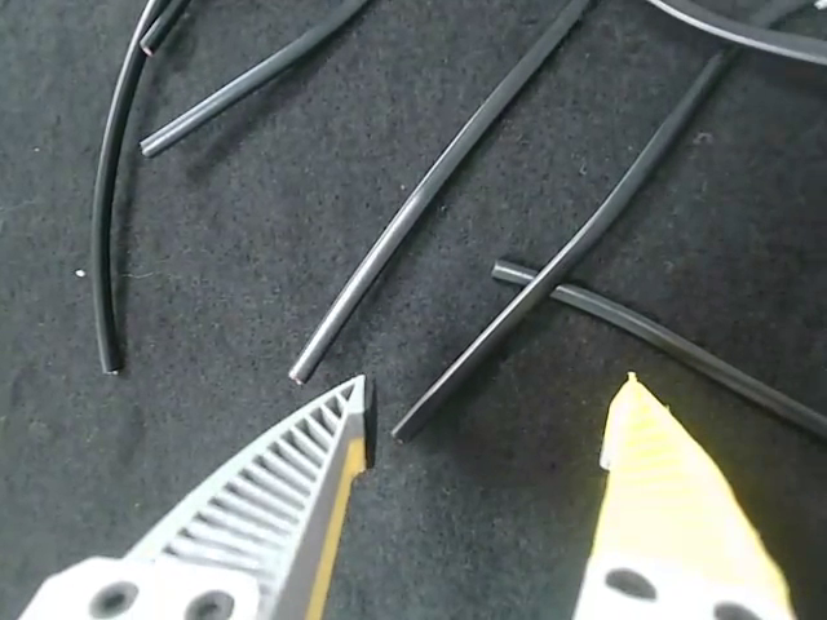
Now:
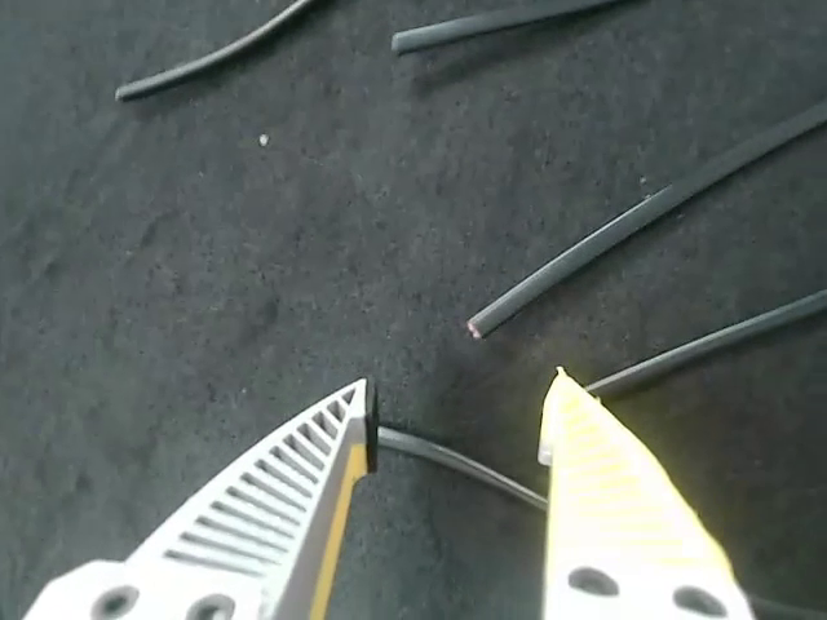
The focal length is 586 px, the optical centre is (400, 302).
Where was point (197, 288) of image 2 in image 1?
[70, 428]
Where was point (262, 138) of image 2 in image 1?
[80, 273]
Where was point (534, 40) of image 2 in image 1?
[273, 100]
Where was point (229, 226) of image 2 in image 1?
[78, 361]
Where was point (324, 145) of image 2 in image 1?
[133, 258]
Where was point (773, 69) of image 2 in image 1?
[474, 47]
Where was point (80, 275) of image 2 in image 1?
out of view
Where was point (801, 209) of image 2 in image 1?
[539, 162]
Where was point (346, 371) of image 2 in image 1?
[217, 453]
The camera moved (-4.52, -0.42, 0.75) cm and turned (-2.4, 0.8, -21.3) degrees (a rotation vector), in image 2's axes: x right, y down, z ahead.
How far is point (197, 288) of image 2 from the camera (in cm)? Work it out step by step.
Match in image 1: (70, 428)
Lens distortion: small
Without the rotation = (70, 428) rotated by (2.4, -0.8, 21.3) degrees = (42, 274)
Parallax in x = 42 - 197 = -155 px
Pixels from centre = 42 - 400 = -358 px
Depth = (focal length * move right - pixels from centre * move ahead) / parallax = (586 * (-4.52) - (-358) * 0.75) / (-155) = (-2648.72 - (-268.5)) / (-155) = -2380.22 / (-155) = 15.4 cm
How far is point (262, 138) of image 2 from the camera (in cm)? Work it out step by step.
Match in image 1: (80, 273)
Lens distortion: small
Without the rotation = (80, 273) rotated by (2.4, -0.8, 21.3) degrees = (105, 131)
Parallax in x = 105 - 262 = -157 px
Pixels from centre = 105 - 400 = -295 px
Depth = (focal length * move right - pixels from centre * move ahead) / parallax = (586 * (-4.52) - (-295) * 0.75) / (-157) = (-2648.72 - (-221.25)) / (-157) = -2427.47 / (-157) = 15.5 cm
